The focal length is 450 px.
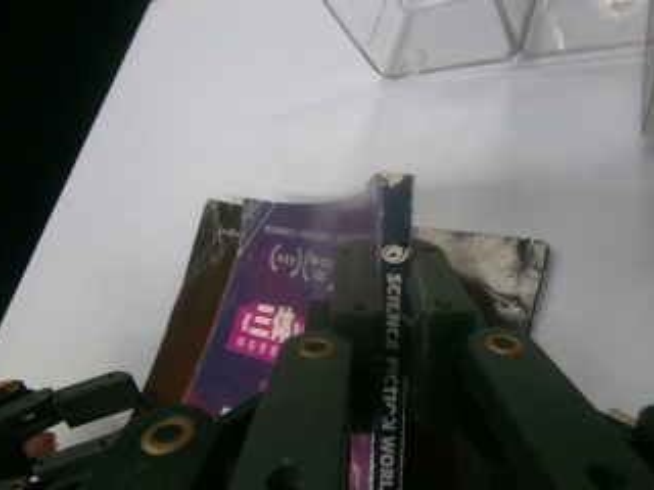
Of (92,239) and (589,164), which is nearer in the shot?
(589,164)

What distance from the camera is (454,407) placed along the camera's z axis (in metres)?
0.08

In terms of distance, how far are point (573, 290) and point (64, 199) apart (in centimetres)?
48.8

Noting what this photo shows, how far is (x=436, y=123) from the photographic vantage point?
225 millimetres

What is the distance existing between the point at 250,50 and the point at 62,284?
26.7 cm

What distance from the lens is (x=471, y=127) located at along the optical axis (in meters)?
0.21

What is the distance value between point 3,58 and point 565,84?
1.13 metres

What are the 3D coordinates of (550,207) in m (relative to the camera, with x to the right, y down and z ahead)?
(0.091, -0.015, 0.176)

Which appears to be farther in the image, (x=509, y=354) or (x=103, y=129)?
(x=103, y=129)

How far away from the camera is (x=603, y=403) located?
14.4 cm

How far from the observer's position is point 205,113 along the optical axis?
36.7 centimetres

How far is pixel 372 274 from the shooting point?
0.09 m

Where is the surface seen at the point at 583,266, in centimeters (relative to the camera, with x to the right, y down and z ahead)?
(9.6, 0.8, 16.2)

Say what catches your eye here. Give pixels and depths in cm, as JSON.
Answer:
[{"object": "holder", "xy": [444, 35], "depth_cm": 23.9}, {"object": "brown cover", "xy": [483, 254], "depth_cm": 18.4}]

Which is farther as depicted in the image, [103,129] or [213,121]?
[103,129]

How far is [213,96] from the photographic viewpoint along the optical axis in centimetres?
36.8

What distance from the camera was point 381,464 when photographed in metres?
0.09

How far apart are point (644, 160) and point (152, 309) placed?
295 millimetres
